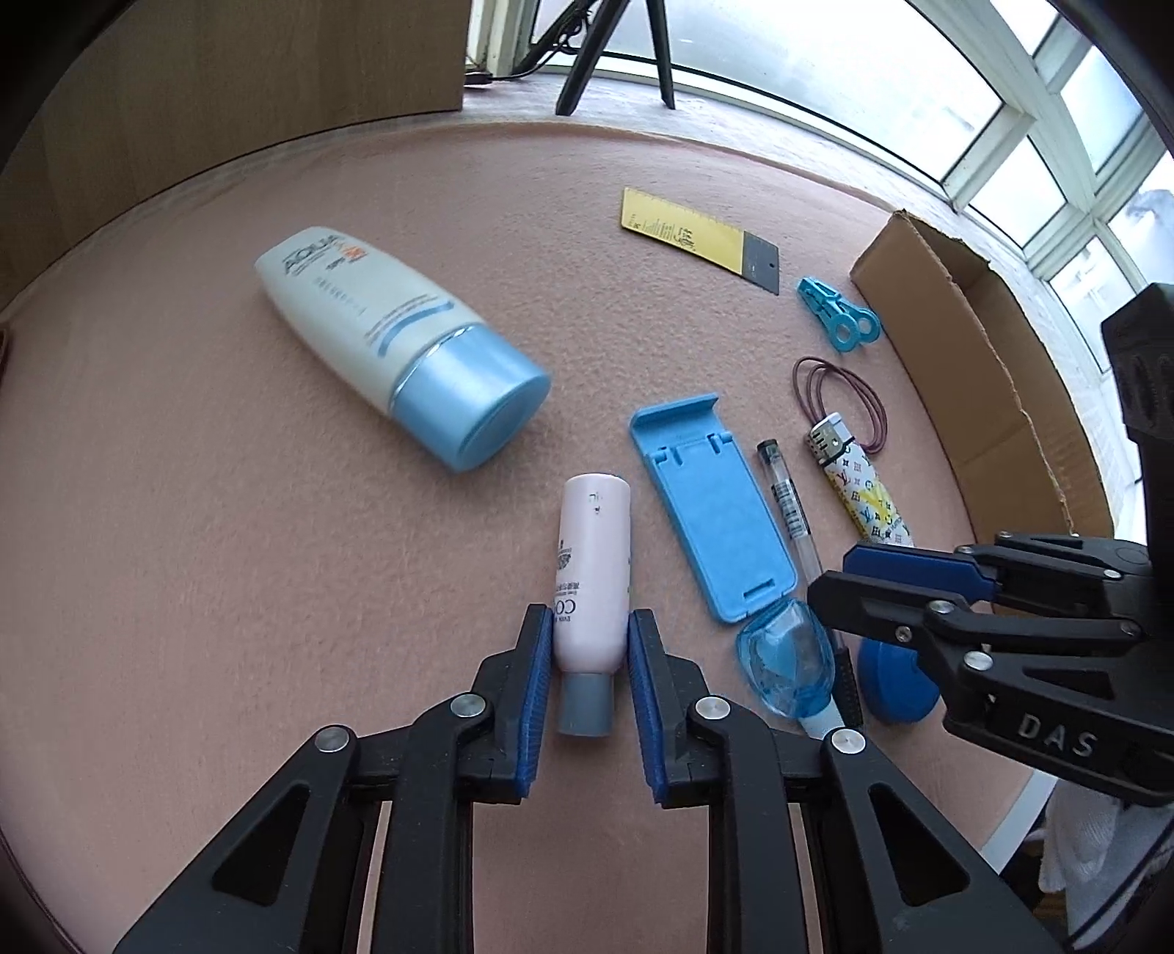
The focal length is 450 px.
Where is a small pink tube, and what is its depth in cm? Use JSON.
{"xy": [593, 580], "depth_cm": 11.6}
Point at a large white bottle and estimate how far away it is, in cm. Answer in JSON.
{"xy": [367, 331], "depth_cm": 11.6}
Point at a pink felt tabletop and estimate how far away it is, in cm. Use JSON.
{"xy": [221, 588], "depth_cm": 10.4}
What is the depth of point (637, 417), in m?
0.15
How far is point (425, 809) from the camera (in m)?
0.05
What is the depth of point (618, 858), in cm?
10.3
